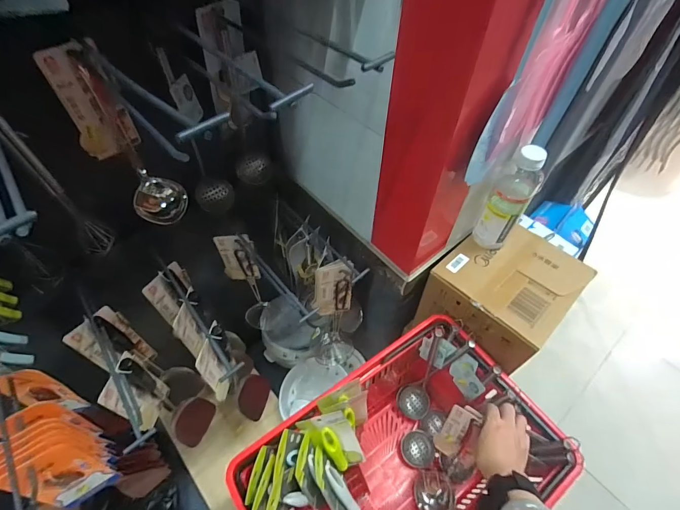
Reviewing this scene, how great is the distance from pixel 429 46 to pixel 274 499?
617mm

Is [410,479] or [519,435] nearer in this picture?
[519,435]

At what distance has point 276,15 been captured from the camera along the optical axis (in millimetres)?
536

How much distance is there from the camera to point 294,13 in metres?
0.50

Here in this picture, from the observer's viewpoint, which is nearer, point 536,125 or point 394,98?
point 394,98

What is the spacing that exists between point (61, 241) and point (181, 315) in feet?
0.68

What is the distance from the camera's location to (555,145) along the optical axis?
566 millimetres

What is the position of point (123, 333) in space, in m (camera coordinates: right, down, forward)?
(-0.390, 0.141, 0.623)

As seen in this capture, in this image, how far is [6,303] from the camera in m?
0.49

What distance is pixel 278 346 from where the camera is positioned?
106.1 cm

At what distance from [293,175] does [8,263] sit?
0.50 m

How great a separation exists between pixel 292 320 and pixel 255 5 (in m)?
0.88

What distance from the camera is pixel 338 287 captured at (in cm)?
65.7

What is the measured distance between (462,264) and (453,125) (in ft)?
1.05

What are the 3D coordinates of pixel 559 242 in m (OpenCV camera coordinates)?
(0.563, -0.033, 0.886)

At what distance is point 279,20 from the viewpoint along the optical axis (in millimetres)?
535

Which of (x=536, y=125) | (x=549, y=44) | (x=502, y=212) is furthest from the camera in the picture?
(x=502, y=212)

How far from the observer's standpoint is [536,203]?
1093mm

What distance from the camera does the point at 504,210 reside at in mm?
594

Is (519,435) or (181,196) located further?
(181,196)

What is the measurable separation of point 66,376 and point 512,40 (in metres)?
1.11

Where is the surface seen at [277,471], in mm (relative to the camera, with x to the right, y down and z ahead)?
(-92, 320, 512)

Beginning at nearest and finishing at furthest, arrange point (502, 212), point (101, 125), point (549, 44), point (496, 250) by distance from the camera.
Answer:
1. point (549, 44)
2. point (101, 125)
3. point (502, 212)
4. point (496, 250)
